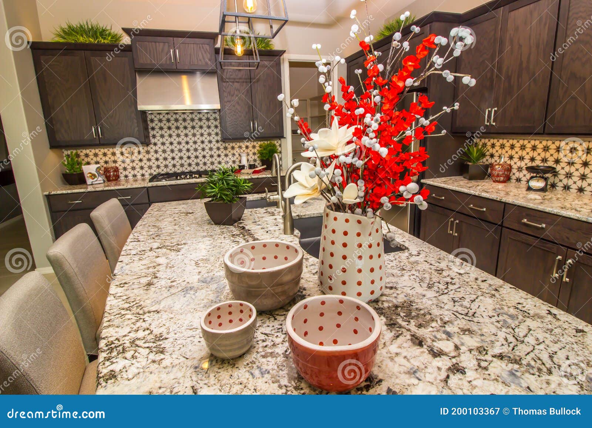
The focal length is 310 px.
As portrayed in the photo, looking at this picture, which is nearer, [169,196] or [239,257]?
[239,257]

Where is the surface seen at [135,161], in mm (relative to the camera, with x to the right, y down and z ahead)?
(-2004, -660, 3896)

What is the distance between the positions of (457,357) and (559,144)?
2636 mm

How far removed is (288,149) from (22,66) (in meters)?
2.90

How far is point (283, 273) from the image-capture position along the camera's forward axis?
2.73ft

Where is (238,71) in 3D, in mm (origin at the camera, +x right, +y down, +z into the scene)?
(-680, -1691, 3719)

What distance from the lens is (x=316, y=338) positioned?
28.5 inches

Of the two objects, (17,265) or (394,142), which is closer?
(394,142)

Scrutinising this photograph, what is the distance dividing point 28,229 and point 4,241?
63.7 inches

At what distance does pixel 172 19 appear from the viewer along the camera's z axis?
3.66 m

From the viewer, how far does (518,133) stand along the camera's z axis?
2488 millimetres

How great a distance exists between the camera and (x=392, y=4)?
3.68m

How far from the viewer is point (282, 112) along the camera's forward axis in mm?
3953

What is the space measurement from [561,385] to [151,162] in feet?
13.8

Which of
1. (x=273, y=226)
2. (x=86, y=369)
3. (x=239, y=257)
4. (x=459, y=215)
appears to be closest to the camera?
(x=239, y=257)

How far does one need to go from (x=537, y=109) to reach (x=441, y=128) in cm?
67

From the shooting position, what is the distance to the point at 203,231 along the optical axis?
1678mm

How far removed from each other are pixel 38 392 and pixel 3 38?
3.47 m

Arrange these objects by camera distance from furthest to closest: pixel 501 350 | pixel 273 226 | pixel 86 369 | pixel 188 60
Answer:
pixel 188 60
pixel 273 226
pixel 86 369
pixel 501 350

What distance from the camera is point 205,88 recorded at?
358 centimetres

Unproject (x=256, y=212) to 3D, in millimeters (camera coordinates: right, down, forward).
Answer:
(-260, -10, 2045)

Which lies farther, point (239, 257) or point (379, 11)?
point (379, 11)

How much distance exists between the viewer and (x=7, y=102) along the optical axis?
2.90 meters
